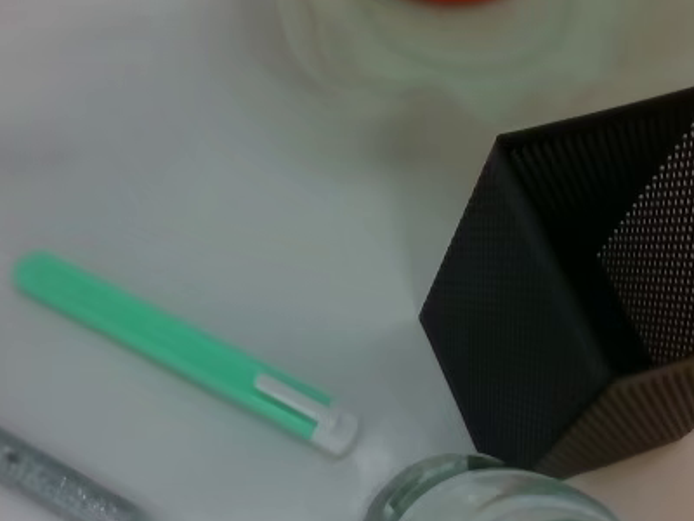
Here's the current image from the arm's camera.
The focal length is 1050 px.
The distance between the lens and pixel (361, 157) is 40 cm.
The distance between the lens and pixel (35, 435) is 33 cm.
The distance between the lens and pixel (176, 44) is 41 cm.
The distance between the lens and pixel (432, 13) is 43 cm.
The distance between the lens and pixel (65, 320) is 35 cm.
